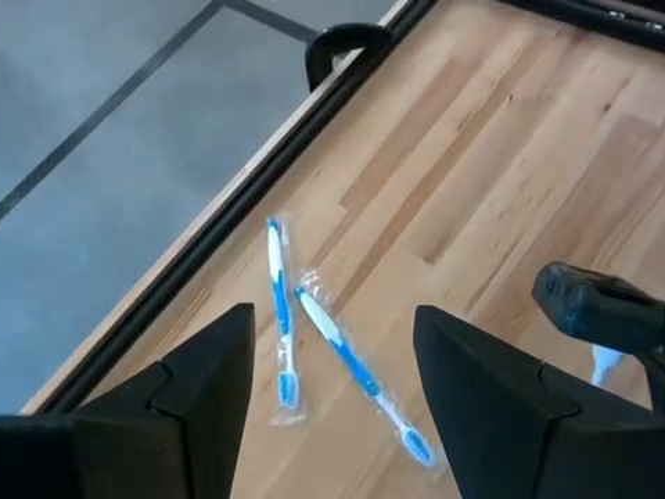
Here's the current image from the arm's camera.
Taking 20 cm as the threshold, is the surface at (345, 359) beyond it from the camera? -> Yep
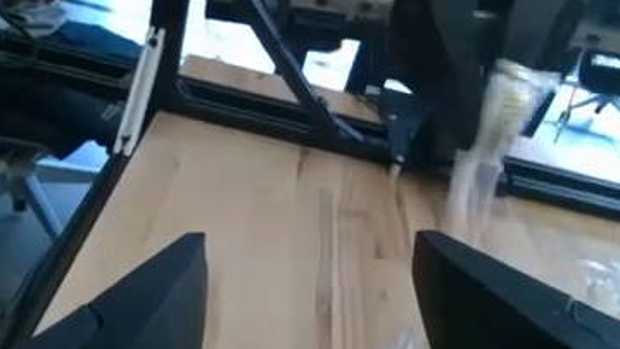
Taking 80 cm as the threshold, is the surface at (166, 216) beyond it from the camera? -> Nope
